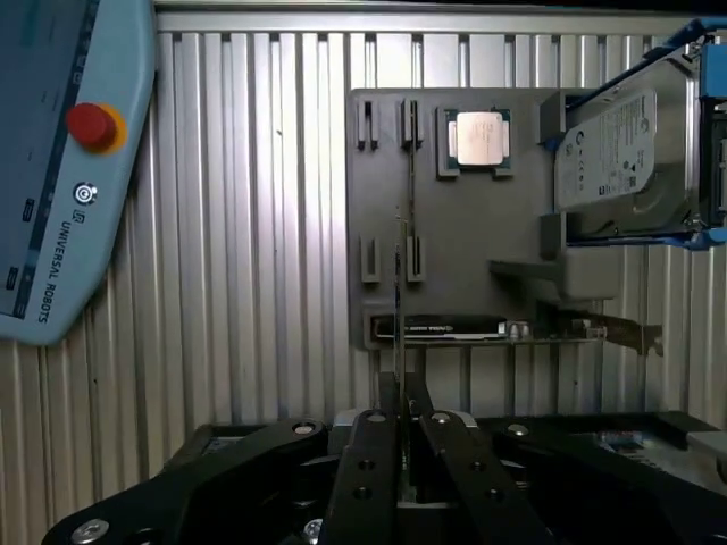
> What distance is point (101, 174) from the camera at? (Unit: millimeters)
334 millimeters
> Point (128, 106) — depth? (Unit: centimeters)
33 centimeters
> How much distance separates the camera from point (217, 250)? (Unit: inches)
15 inches
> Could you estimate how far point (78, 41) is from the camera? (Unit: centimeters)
33 centimeters
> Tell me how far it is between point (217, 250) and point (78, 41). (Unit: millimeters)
184 millimeters
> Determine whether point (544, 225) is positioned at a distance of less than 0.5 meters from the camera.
yes
